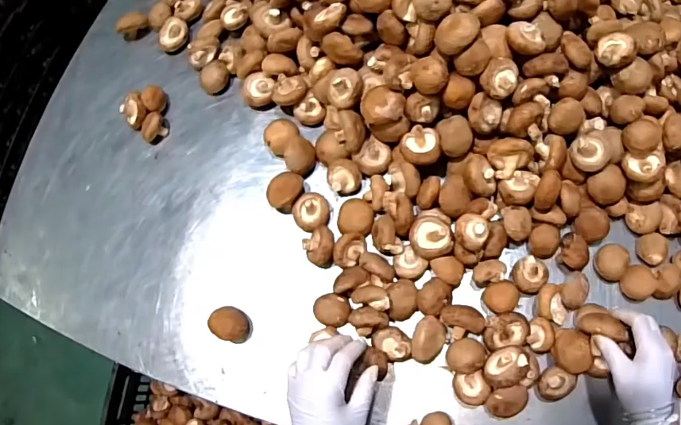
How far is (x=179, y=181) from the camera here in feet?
2.15

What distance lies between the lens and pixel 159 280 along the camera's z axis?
612 mm

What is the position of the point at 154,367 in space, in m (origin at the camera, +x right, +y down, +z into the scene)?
(-0.251, 0.188, 0.579)

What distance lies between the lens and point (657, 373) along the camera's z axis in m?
0.38

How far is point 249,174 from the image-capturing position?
642 millimetres

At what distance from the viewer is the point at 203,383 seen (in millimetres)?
566

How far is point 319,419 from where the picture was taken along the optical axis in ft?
1.43

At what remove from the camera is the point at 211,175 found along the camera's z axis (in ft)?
2.13

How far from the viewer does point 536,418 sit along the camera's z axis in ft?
1.62

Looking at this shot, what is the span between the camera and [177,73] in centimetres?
73.9
